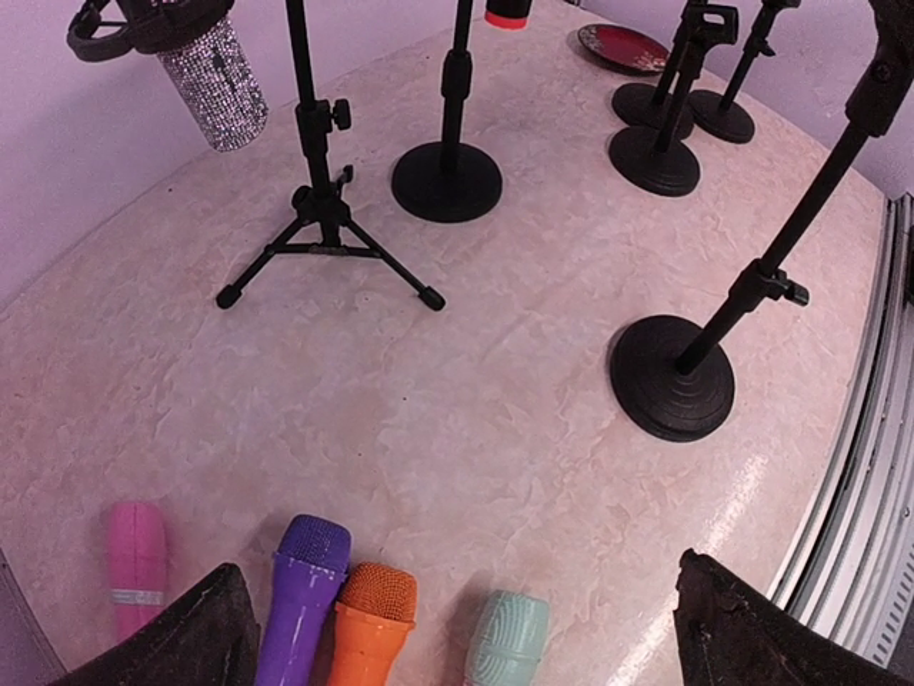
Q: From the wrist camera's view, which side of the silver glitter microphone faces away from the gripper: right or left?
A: left
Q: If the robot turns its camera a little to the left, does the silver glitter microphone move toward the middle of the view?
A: yes
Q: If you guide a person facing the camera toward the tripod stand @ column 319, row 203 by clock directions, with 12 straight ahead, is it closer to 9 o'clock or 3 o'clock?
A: 3 o'clock
